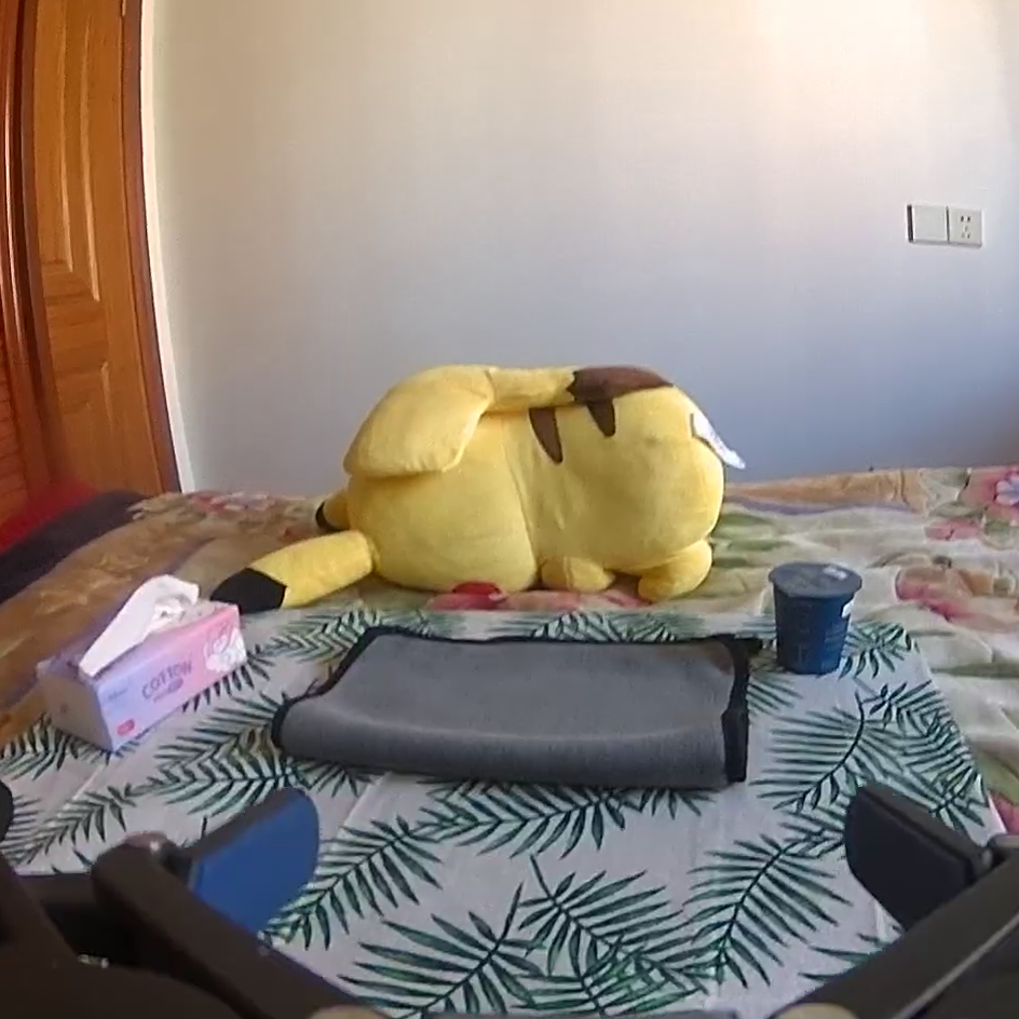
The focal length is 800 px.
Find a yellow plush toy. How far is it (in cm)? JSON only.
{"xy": [513, 479], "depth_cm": 76.5}
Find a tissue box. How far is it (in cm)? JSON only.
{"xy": [152, 679], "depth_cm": 51.8}
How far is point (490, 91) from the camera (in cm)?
150.2
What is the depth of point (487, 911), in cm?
35.8
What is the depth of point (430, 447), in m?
0.734
